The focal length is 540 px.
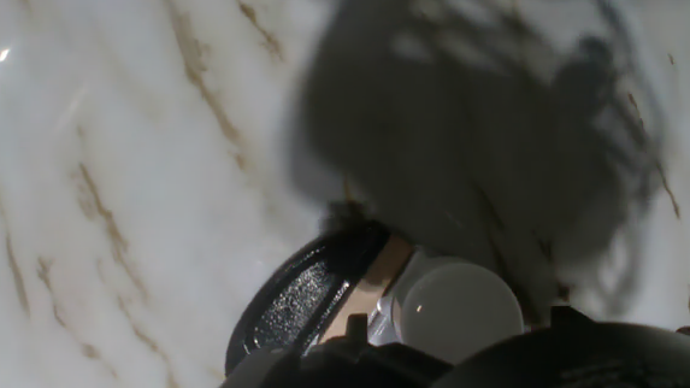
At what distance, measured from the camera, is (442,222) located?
0.325 metres

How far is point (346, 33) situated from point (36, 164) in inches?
7.92

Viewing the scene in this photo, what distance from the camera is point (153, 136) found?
0.332 m

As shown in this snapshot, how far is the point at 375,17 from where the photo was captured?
0.329 m

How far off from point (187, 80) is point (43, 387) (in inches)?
7.94

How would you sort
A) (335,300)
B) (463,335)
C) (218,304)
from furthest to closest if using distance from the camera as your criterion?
(218,304), (335,300), (463,335)

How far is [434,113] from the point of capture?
0.326 meters

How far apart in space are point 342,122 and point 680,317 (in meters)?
0.233

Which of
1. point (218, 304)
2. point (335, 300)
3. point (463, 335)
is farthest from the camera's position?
point (218, 304)

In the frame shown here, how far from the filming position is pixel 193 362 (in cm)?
32.8

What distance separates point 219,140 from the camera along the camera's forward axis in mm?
331

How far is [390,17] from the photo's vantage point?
0.329 meters

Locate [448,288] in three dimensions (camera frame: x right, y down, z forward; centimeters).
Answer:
(4.1, 3.7, 21.3)

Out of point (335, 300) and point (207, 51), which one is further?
point (207, 51)

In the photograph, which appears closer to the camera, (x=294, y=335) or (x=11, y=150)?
(x=294, y=335)

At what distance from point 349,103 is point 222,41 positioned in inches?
3.35

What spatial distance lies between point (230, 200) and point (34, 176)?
0.118 meters

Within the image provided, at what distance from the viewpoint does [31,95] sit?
335 mm

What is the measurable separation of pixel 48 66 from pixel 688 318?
411 mm

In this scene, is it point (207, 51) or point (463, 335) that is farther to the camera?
point (207, 51)

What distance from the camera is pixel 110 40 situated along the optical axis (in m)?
0.335

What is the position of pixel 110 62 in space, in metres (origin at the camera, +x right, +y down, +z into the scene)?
(-0.141, -0.079, 0.334)

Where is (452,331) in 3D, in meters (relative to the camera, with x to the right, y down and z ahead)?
(0.042, 0.054, 0.213)
